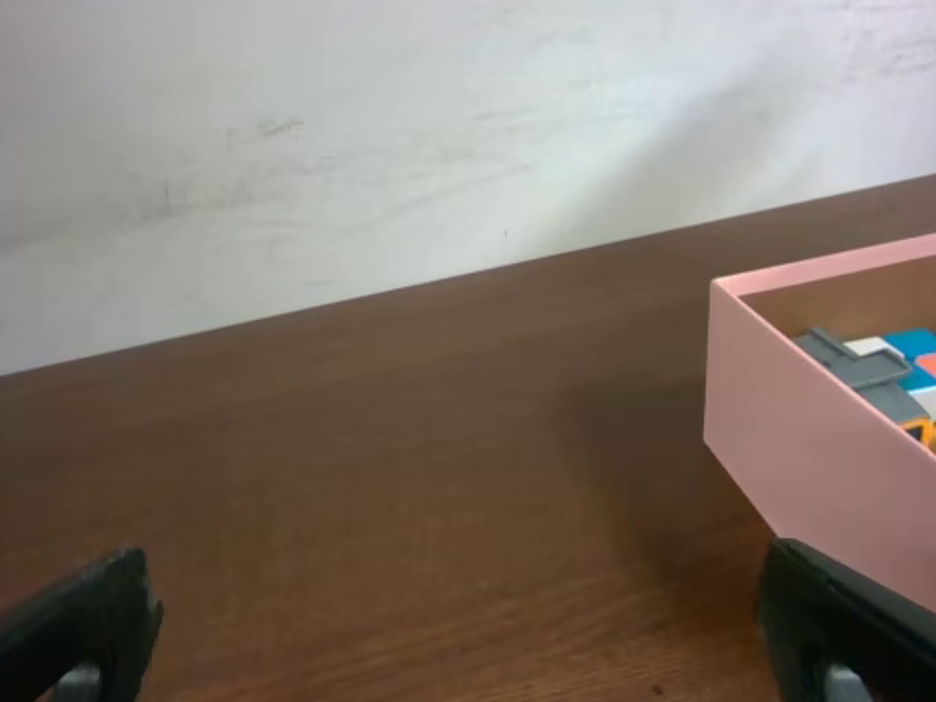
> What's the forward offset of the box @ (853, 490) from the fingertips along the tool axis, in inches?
That'd be 4.7 in.
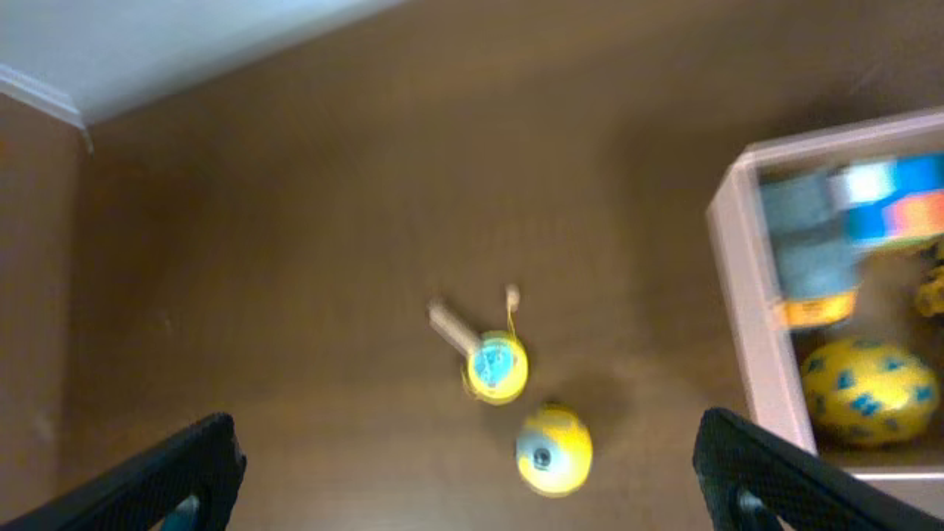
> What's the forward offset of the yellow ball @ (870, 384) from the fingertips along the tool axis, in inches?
That'd be 6.0 in.
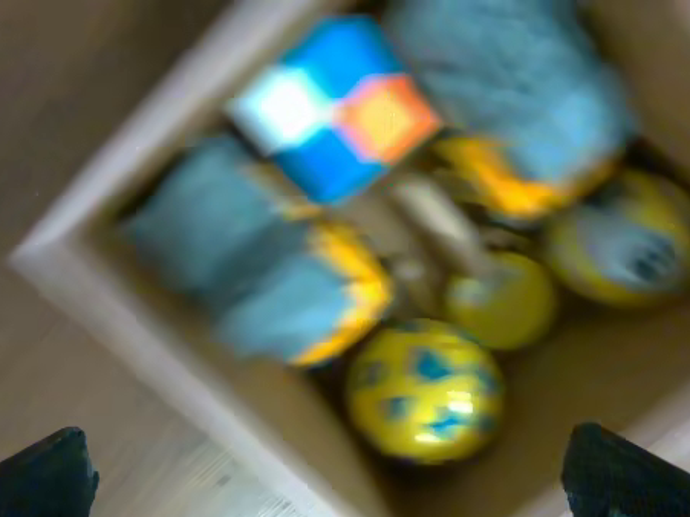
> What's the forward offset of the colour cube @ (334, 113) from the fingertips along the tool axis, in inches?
That'd be 4.6 in.
